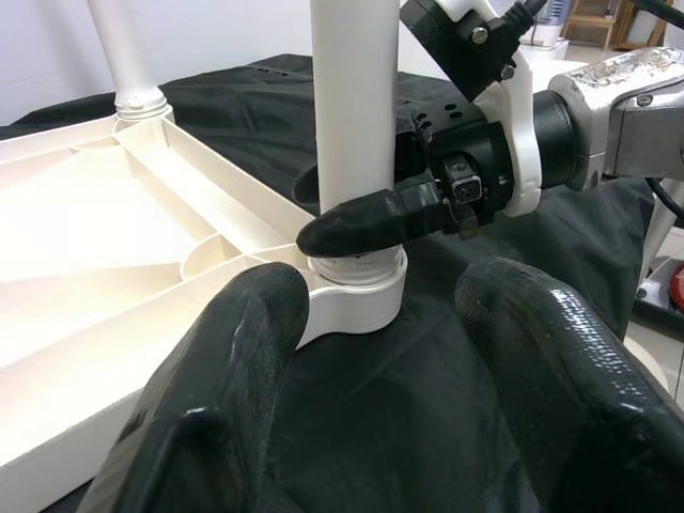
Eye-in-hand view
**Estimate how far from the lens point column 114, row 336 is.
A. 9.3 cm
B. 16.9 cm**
B.

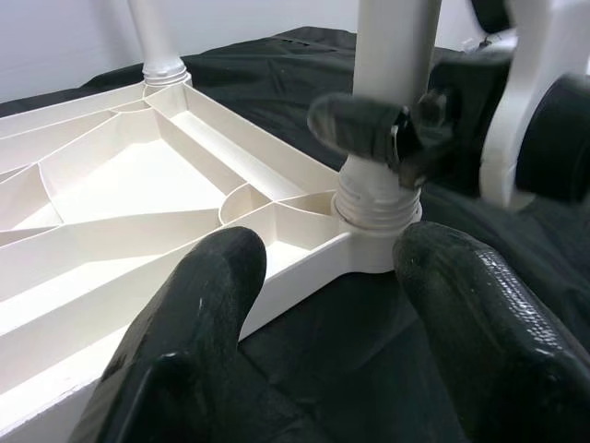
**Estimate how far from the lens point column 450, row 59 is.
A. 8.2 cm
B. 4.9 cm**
A.

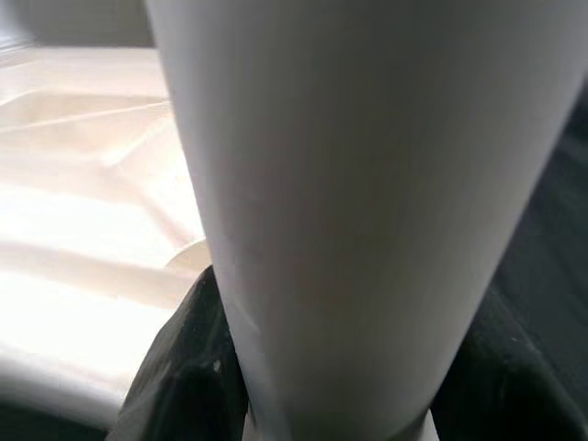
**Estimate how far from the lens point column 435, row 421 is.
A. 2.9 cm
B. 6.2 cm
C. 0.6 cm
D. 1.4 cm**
B.

